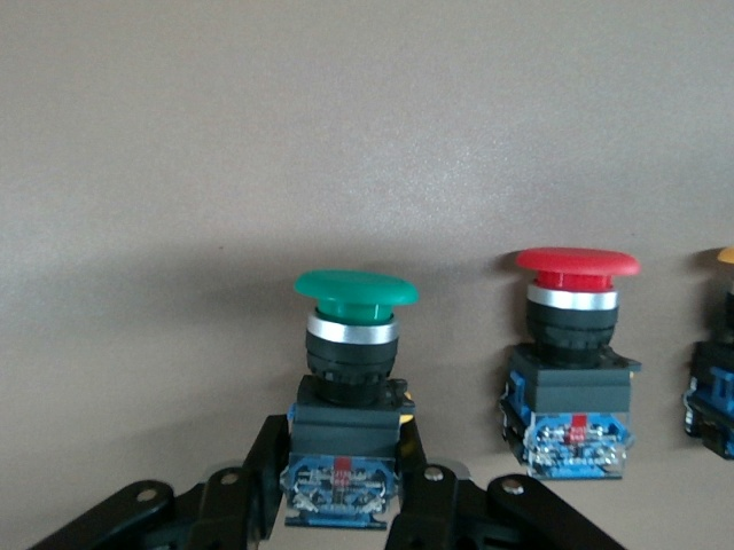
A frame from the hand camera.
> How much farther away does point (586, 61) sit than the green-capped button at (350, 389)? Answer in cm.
2.8
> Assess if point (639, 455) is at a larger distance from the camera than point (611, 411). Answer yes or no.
yes
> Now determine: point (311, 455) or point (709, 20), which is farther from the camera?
point (709, 20)
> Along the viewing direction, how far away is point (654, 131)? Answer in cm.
16.4
